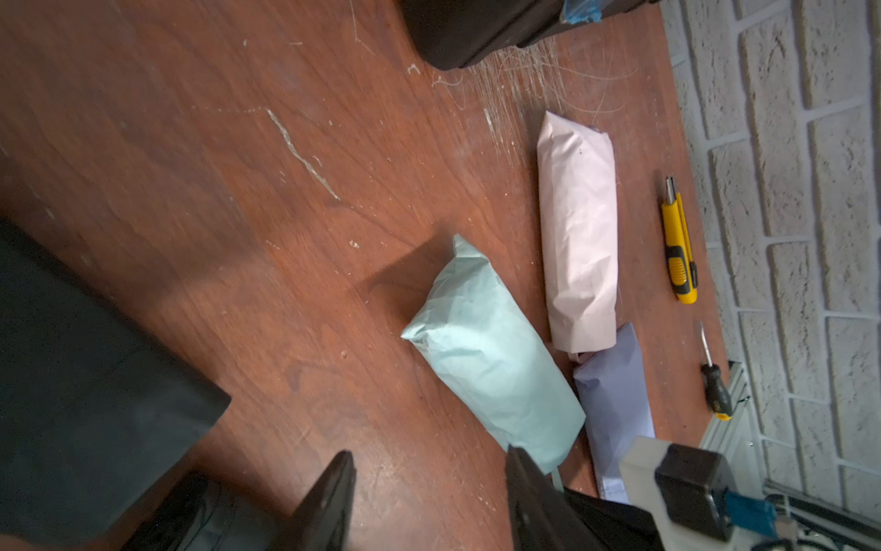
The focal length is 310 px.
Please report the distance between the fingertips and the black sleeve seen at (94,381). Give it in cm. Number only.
11.8

